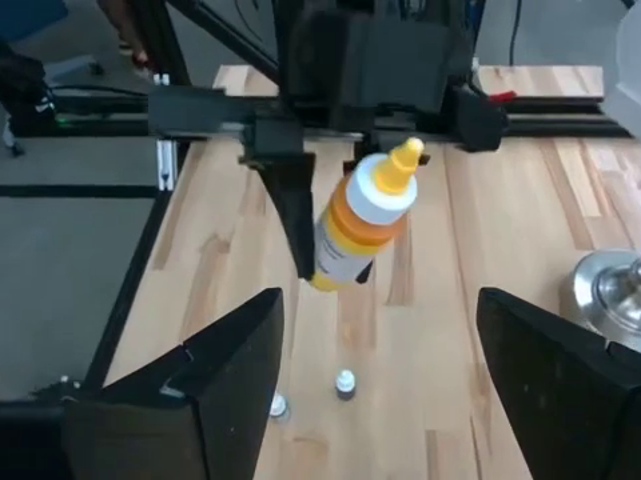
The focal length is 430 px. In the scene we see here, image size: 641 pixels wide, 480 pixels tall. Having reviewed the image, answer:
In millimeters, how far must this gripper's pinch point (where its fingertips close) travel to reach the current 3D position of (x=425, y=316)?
376

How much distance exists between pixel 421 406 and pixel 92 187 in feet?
5.876

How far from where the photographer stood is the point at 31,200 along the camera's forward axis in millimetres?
1818

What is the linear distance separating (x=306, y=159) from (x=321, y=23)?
2.38 inches

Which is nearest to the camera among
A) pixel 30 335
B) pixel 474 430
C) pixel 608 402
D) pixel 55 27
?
pixel 608 402

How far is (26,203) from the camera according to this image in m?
1.810

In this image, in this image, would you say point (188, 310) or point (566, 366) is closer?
point (566, 366)

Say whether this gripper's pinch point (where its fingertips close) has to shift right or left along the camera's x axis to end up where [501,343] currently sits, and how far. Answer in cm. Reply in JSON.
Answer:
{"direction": "right", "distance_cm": 2.4}

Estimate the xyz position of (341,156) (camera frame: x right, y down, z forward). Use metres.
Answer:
(0.031, -0.119, 0.621)

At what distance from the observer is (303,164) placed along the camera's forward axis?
0.212 m

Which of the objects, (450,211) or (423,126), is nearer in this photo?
(423,126)

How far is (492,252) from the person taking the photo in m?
0.507

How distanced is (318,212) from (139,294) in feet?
0.760

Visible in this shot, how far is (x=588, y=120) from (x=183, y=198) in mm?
586

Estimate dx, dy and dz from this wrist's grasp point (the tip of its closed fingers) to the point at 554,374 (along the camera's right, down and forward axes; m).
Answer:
(0.025, 0.007, -0.032)

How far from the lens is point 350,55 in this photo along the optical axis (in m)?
0.157

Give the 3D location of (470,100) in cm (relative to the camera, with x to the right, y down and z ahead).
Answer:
(8.1, -7.5, 22.8)

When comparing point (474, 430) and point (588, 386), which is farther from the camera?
point (474, 430)

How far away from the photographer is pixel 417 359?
0.438 meters

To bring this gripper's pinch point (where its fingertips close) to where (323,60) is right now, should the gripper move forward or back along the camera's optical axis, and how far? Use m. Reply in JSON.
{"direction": "forward", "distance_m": 0.085}

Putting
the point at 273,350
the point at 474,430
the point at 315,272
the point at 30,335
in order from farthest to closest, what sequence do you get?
the point at 30,335 → the point at 474,430 → the point at 315,272 → the point at 273,350

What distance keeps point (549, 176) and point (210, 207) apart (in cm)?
45.8

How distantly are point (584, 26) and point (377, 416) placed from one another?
2.524m

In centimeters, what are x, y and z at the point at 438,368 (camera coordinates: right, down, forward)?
(11.9, 13.0, 43.1)

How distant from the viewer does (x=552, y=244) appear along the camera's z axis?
1.661ft

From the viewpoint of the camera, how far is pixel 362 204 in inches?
6.78

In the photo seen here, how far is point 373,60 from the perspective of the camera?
0.515 feet
